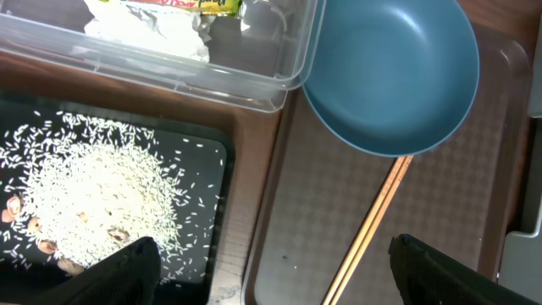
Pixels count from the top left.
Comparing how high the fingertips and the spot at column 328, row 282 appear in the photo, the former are higher.
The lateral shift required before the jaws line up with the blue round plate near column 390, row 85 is 14.4 cm to the right.
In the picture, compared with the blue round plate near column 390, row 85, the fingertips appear lower.
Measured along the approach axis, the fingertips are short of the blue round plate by 26.7 cm.
